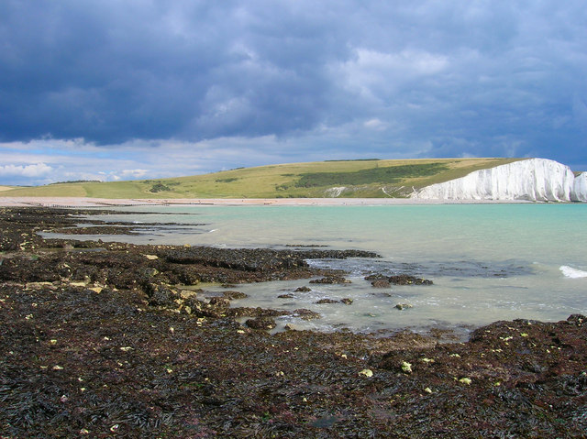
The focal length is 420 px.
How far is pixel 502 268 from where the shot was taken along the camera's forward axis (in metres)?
20.2

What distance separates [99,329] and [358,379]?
5496mm

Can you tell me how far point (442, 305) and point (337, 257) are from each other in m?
9.99

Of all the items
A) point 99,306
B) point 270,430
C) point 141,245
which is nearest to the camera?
point 270,430

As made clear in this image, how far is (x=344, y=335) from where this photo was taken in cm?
977

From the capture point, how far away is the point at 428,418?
19.0 feet

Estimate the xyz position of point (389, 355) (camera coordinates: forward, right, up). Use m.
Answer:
(8.20, 1.85, -2.62)

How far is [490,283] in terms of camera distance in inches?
656

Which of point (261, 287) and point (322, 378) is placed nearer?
point (322, 378)

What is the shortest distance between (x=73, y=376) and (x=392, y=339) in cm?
636

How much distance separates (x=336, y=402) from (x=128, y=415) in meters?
2.84

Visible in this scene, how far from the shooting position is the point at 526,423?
18.7ft

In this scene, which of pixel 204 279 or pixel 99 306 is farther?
pixel 204 279

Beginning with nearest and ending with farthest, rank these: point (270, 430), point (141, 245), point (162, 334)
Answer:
point (270, 430)
point (162, 334)
point (141, 245)

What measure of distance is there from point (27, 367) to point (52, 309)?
12.6ft

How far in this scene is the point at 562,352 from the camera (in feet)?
27.9

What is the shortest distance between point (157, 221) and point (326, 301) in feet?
132

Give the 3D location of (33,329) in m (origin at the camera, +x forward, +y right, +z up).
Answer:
(8.41, -5.15, -2.18)

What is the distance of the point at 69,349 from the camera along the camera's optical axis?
7594 millimetres

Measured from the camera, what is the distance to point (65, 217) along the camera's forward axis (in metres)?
50.0

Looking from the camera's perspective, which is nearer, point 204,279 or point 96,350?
point 96,350

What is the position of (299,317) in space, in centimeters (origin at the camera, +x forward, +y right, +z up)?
(1145, 16, -265)

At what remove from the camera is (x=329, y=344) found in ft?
29.8
